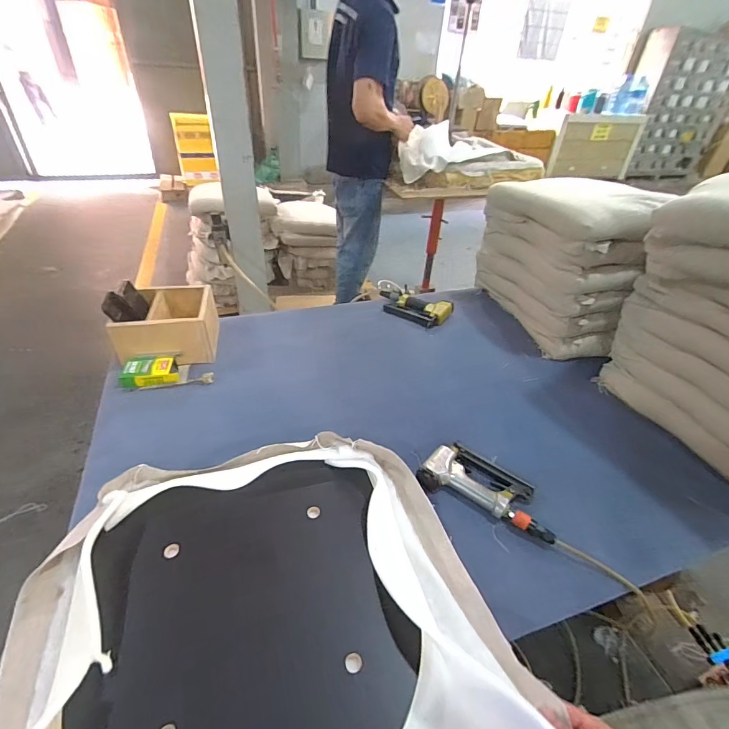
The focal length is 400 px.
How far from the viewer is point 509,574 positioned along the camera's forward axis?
2.262 feet

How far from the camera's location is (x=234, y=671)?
49.8cm

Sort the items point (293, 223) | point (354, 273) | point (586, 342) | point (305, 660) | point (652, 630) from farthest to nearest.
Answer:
point (293, 223) > point (354, 273) > point (652, 630) > point (586, 342) > point (305, 660)

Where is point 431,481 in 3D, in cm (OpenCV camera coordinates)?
(12.9, 22.3, 76.0)

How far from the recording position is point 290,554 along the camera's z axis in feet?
2.025

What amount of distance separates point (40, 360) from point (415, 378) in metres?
2.108

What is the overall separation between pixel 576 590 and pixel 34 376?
7.941ft

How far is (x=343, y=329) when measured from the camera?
1190 millimetres

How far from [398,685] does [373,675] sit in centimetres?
3.2

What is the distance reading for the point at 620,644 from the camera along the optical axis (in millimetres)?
1220

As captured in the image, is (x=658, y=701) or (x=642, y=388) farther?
(x=658, y=701)

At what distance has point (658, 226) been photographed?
75.7 cm

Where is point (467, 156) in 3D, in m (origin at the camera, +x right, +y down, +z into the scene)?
(0.387, -0.783, 1.493)

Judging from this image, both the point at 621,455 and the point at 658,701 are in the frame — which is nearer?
the point at 621,455

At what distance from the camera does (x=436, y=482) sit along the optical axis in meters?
0.757

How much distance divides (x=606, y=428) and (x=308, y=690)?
82.2 centimetres

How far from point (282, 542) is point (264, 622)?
11.2cm

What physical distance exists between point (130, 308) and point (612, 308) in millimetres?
1229

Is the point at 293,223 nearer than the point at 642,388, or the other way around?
the point at 642,388

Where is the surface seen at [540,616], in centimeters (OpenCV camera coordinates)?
(29.2, 41.6, 65.6)

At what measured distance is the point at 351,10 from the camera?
1.287m

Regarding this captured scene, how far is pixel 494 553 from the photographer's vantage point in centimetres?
70.5

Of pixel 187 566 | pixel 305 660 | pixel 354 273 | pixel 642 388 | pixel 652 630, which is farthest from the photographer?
pixel 354 273
